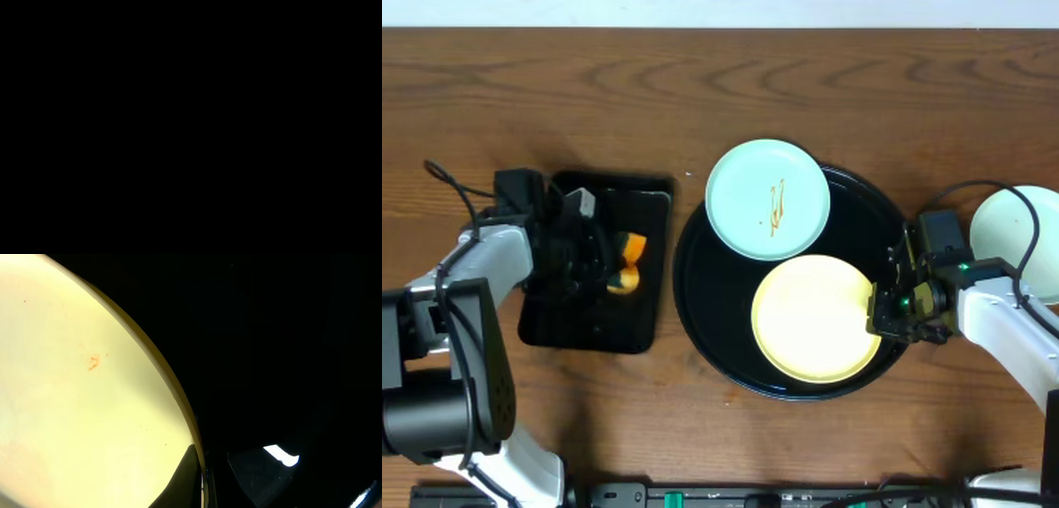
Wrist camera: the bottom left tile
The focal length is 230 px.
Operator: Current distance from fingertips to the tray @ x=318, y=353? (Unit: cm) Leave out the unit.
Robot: 6.1
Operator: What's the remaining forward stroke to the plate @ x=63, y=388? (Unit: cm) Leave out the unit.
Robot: 1.9
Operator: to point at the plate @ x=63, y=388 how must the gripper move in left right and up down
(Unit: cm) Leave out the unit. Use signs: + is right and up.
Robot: (-6.2, 2.5)
